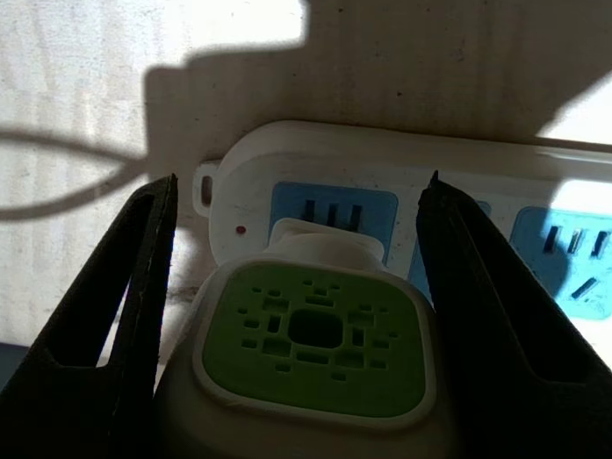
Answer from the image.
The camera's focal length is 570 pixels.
**Question:** what's the real distance the point at (351, 83) to the power strip @ (564, 245)
In inches, please. A rough figure will do. Number only.
**Answer:** 3

**Question:** the point at (473, 248) further from lens than the power strip @ (564, 245)
Write 1 for yes and 0 for no.
**Answer:** 0

**Question:** Is the point at (577, 393) nearer to the camera than the point at (392, 225), or the other way round?
**Answer:** point at (577, 393)

**Question:** The point at (240, 177) is how far from the camera, in inches? A rough figure will do. Number only.
**Answer:** 7

**Question:** Please tell me the depth of the point at (17, 34) as seen from the camera. In inches, please. A rough figure will do. Number only.
**Answer:** 7

